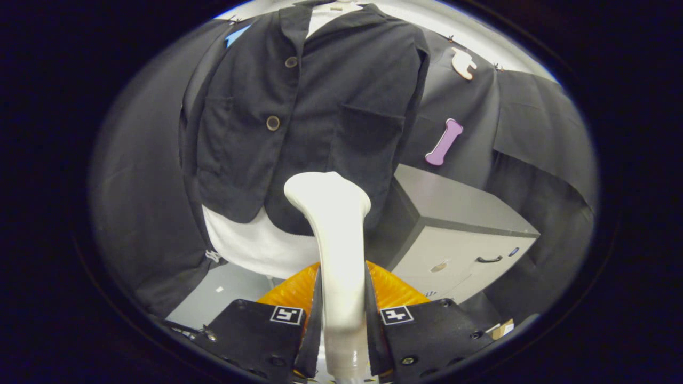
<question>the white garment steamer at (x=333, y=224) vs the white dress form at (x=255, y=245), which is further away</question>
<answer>The white dress form.</answer>
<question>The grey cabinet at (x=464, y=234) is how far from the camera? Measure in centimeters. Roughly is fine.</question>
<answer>About 23 centimeters.</answer>
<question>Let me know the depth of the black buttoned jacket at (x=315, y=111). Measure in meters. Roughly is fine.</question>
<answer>About 0.22 meters.</answer>
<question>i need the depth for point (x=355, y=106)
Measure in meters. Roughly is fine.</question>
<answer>About 0.22 meters.</answer>
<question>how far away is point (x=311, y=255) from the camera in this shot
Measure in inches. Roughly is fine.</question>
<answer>About 13 inches.</answer>
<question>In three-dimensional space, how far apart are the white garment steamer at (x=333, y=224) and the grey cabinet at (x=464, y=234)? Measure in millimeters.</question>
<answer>About 224 millimeters.</answer>
